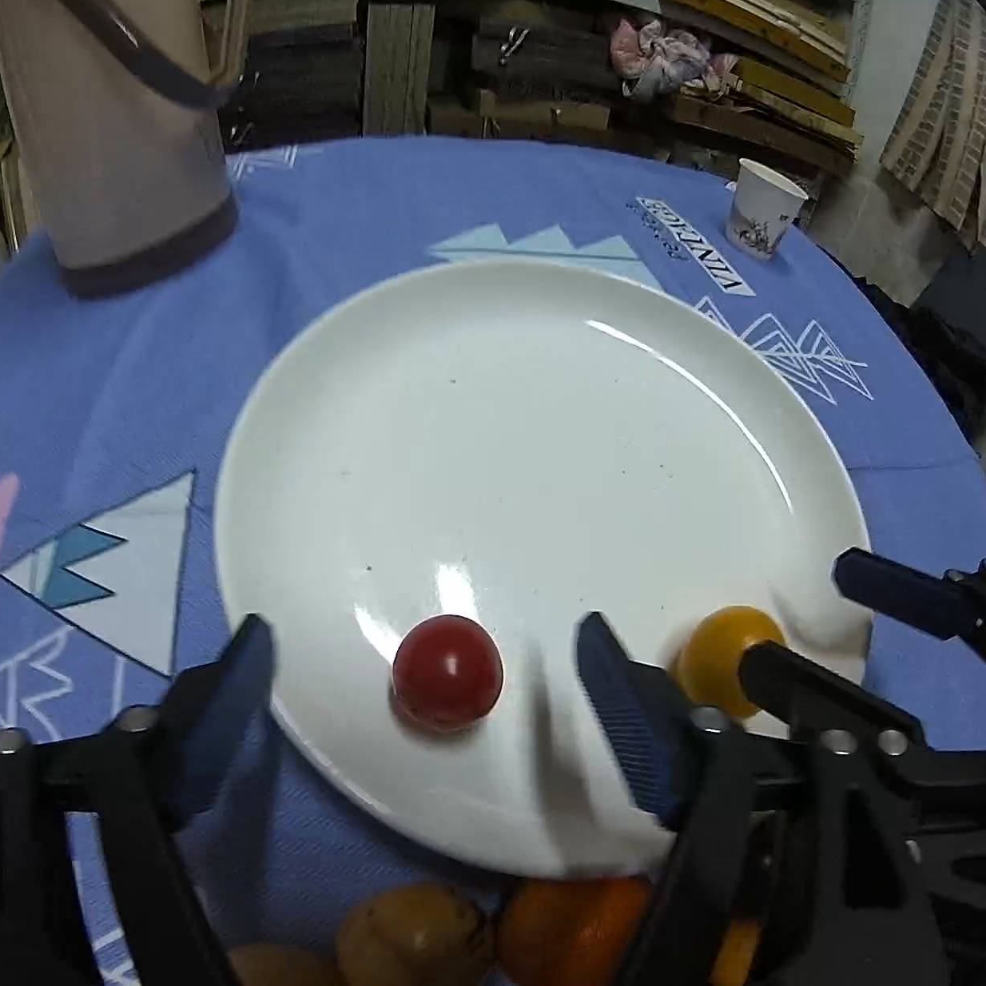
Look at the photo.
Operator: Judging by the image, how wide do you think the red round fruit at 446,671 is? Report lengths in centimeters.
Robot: 3.0cm
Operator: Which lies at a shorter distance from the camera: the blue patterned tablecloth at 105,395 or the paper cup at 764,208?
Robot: the blue patterned tablecloth
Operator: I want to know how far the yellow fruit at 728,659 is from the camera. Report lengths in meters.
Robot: 0.119m
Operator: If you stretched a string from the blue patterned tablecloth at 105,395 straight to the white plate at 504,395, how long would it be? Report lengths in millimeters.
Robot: 212mm
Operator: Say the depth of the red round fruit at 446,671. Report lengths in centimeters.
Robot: 12.1cm
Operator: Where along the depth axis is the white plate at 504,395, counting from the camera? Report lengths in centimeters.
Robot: 21.5cm
